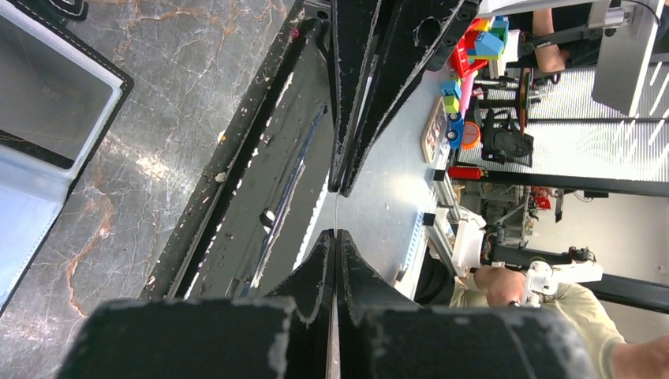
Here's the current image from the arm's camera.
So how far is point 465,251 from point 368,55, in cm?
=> Around 94.8cm, point to point.
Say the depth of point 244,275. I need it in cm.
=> 31.3cm from the camera.
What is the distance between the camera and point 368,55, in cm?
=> Estimated at 12.7cm.
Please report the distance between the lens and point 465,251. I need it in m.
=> That's 0.979m.
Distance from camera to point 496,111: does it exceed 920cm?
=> no
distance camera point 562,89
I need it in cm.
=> Estimated at 383.4cm.
